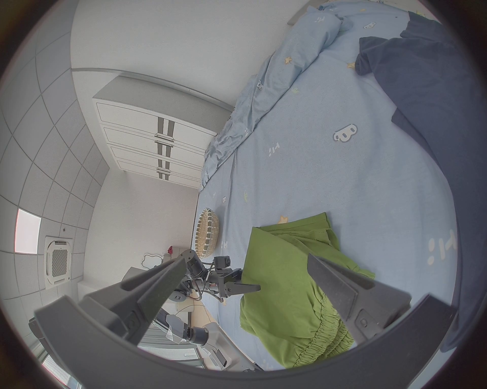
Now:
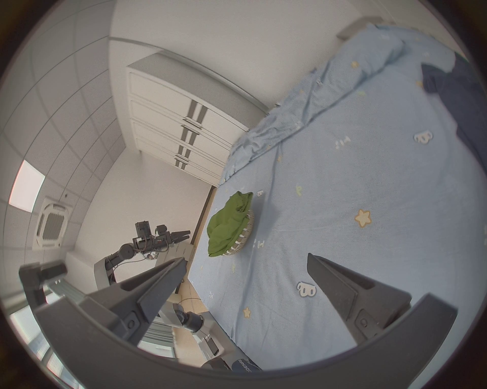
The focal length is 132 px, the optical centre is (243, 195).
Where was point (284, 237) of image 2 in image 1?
[238, 238]
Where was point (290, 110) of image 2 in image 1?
[239, 116]
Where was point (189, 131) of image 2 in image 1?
[164, 145]
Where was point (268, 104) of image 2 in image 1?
[232, 103]
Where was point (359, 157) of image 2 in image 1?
[284, 164]
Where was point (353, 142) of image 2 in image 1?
[281, 148]
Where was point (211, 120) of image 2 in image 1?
[181, 132]
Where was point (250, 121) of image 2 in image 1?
[218, 125]
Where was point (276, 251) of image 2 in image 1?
[234, 250]
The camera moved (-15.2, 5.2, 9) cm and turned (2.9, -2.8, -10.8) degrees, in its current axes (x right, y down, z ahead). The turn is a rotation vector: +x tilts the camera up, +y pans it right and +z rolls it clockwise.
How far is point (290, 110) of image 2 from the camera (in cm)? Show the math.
Same point in image 1: (239, 116)
Lens distortion: too large to triangulate
Depth by eye: about 57.4 cm
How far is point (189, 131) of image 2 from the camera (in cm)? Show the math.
Same point in image 1: (164, 145)
Lens distortion: too large to triangulate
Depth by eye: about 146.0 cm
